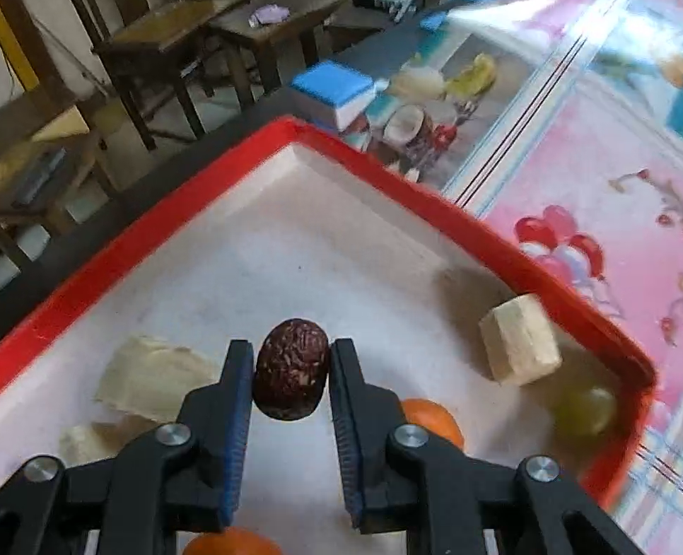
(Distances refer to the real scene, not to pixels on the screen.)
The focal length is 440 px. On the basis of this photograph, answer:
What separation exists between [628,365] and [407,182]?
11.3 cm

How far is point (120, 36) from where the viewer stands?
1150 mm

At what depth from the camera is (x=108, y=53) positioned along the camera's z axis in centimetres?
114.2

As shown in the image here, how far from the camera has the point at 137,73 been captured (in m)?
1.16

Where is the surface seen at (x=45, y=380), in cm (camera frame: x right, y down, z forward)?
(-13.8, 5.2, 16.8)

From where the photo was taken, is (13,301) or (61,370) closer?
(61,370)

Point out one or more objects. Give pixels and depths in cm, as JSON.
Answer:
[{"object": "wrinkled red date", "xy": [290, 380], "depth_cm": 11.2}]

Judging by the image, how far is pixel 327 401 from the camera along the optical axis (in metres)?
0.16

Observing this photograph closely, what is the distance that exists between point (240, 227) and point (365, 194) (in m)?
0.06

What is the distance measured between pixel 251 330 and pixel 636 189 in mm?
195

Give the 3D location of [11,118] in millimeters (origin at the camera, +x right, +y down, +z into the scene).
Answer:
(-1268, -606, 1246)

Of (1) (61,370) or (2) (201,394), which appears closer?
(2) (201,394)

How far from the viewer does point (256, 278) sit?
0.618 ft

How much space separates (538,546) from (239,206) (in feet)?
0.62

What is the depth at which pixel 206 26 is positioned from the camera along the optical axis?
1.09 m

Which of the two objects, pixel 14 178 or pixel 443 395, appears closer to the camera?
pixel 443 395

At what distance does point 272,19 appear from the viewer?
3.297ft

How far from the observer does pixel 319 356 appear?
4.62 inches
